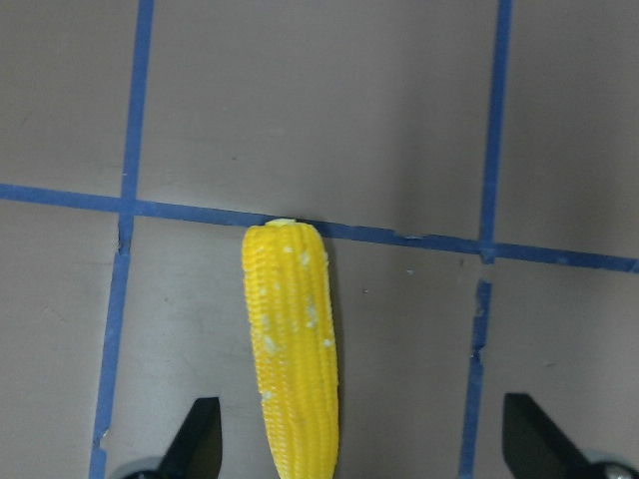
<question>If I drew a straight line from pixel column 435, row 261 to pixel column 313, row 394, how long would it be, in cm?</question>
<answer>~11.9 cm</answer>
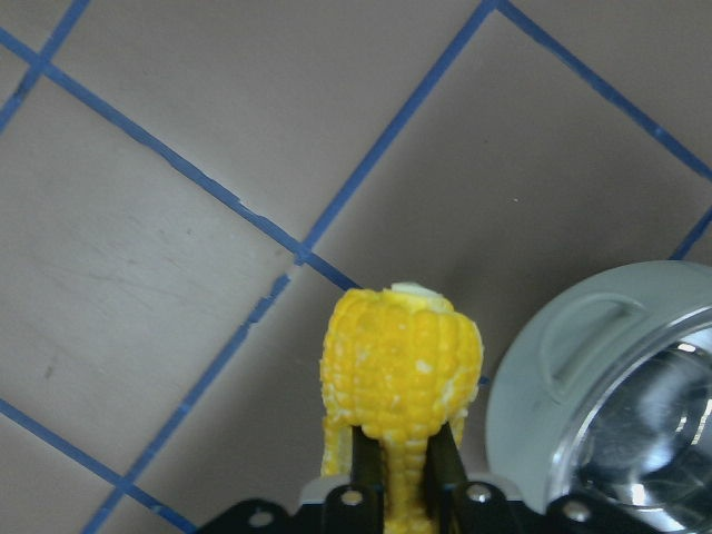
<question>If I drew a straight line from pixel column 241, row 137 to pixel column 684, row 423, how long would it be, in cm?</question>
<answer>~40.0 cm</answer>
